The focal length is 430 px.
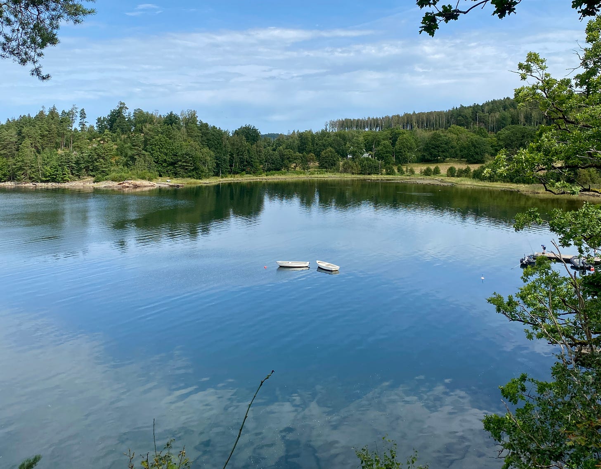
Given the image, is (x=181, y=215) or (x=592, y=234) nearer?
(x=592, y=234)

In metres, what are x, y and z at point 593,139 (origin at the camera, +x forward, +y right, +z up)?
(14.84, 10.08, 3.26)

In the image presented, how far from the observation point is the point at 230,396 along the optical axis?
22.4 meters

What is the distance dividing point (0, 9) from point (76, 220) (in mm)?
64991

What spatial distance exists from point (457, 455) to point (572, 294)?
8.53 metres

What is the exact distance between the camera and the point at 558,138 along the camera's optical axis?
1695 cm

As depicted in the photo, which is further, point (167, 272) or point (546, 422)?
point (167, 272)

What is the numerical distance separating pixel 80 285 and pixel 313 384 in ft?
86.5

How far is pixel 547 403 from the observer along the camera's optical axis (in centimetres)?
1086

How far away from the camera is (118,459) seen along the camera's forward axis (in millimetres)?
17922

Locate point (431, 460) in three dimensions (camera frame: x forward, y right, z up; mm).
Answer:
(18078, 5485, -9441)

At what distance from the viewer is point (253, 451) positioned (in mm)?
18594

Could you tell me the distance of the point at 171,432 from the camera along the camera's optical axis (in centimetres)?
1958

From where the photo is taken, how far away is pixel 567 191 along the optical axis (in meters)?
15.9

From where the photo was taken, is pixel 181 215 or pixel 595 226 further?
pixel 181 215

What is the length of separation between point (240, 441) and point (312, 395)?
484 centimetres

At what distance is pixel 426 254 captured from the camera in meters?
51.8

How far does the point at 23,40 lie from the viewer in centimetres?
1195

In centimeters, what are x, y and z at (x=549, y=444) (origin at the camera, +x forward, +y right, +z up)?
(1082, 623, -526)

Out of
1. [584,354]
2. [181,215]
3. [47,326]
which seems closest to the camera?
[584,354]

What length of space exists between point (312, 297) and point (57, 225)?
47500mm

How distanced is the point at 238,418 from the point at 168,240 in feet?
135

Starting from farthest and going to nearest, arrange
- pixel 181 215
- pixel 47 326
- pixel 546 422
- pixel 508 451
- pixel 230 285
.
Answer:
1. pixel 181 215
2. pixel 230 285
3. pixel 47 326
4. pixel 508 451
5. pixel 546 422
